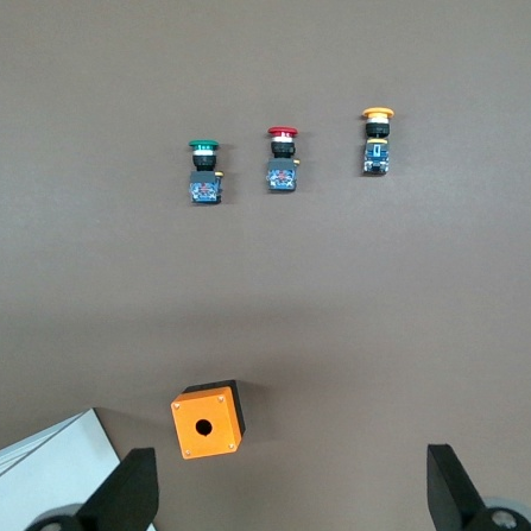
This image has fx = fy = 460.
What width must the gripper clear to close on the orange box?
8.4 centimeters
